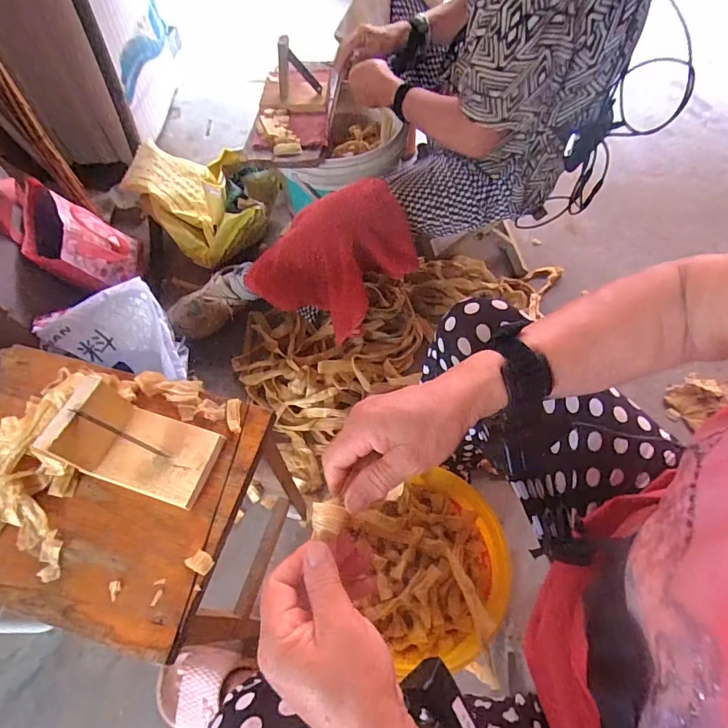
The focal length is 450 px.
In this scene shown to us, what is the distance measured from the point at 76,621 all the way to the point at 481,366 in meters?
0.402

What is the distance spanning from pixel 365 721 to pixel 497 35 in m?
0.806

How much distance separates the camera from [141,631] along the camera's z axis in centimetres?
38.0

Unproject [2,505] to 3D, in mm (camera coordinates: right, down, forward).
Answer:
(-345, 135, 430)

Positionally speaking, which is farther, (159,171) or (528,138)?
(159,171)

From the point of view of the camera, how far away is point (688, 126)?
1.434 metres

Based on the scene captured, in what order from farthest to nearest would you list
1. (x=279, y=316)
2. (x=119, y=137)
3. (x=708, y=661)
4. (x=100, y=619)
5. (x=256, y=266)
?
(x=119, y=137) > (x=279, y=316) > (x=256, y=266) > (x=100, y=619) > (x=708, y=661)

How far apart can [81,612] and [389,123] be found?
3.249 feet

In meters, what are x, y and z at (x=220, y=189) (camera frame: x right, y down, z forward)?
(-0.319, -0.388, 1.002)

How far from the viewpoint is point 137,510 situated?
0.432m

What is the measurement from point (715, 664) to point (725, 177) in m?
1.604

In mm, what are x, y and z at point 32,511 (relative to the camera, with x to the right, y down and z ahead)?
(-316, 141, 430)

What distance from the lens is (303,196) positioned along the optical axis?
1041mm

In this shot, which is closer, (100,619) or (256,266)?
(100,619)

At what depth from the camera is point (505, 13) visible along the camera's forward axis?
0.631 meters

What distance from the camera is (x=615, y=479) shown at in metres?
0.434

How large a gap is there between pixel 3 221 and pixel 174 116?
0.819 metres

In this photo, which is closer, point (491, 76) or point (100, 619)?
point (100, 619)

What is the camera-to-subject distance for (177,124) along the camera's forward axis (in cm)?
146.1

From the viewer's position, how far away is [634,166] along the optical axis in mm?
1292

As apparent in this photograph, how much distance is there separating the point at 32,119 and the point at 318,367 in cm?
81.5

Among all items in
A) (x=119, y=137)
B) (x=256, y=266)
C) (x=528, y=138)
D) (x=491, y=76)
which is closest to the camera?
(x=491, y=76)

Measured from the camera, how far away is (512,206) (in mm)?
917
